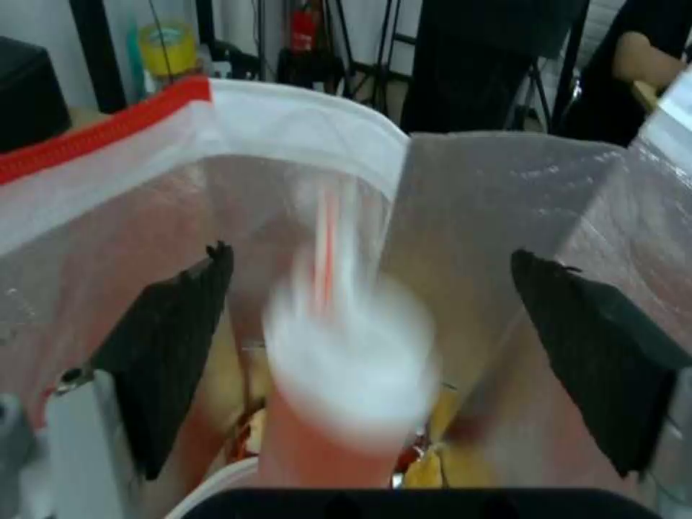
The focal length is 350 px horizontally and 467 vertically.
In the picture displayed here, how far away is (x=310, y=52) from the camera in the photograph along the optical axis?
87.43 inches

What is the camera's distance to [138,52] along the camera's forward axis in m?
0.83

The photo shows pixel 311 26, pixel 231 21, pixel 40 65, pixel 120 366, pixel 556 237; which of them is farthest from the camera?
pixel 311 26

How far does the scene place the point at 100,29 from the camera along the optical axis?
0.67 m

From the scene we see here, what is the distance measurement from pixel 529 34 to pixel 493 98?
120mm

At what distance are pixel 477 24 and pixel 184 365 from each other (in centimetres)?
85.0

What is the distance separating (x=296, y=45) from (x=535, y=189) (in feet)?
7.86

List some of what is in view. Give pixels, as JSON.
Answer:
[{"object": "foil-lined bag", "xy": [289, 130]}, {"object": "white lid", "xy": [346, 360]}]

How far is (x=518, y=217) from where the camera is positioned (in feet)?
0.65

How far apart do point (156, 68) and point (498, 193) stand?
832mm

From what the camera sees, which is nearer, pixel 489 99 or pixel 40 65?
pixel 40 65

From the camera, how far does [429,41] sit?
0.85m

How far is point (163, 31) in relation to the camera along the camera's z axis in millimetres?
808

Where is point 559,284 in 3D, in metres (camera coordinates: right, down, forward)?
(0.062, 0.005, 0.101)

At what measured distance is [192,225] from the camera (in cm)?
19.2

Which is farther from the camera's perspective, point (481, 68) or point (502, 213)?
point (481, 68)

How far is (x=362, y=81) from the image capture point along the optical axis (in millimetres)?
2557

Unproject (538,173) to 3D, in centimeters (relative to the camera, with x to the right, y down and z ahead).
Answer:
(10.0, -3.5, 18.4)
